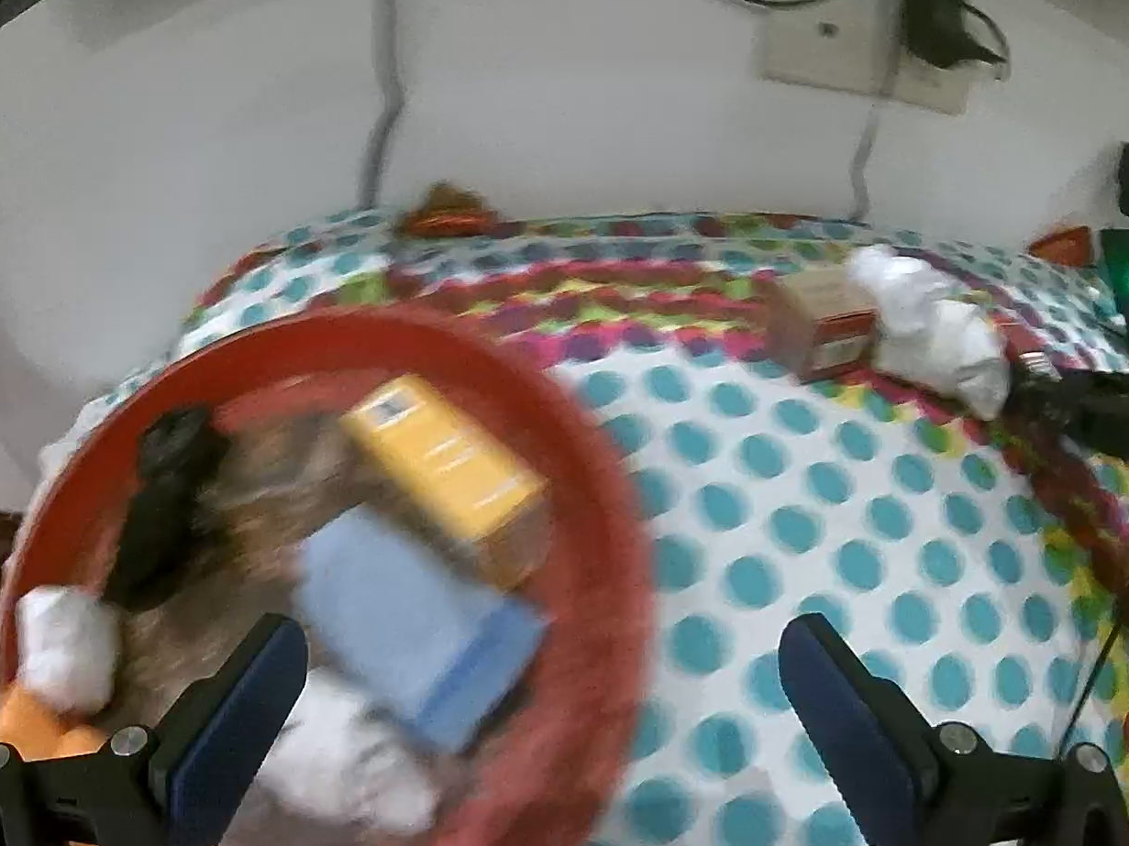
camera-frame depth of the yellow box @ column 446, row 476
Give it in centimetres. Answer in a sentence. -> The yellow box @ column 446, row 476 is at a depth of 19.9 cm.
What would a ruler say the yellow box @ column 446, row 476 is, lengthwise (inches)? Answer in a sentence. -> At full length, the yellow box @ column 446, row 476 measures close to 3.8 in.
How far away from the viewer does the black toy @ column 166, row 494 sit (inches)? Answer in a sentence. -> In camera coordinates, the black toy @ column 166, row 494 has a depth of 9.2 in.
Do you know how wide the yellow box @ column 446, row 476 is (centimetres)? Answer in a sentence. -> Side to side, the width of the yellow box @ column 446, row 476 is about 3.9 cm.
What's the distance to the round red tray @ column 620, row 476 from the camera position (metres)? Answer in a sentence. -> The depth of the round red tray @ column 620, row 476 is 0.209 m.
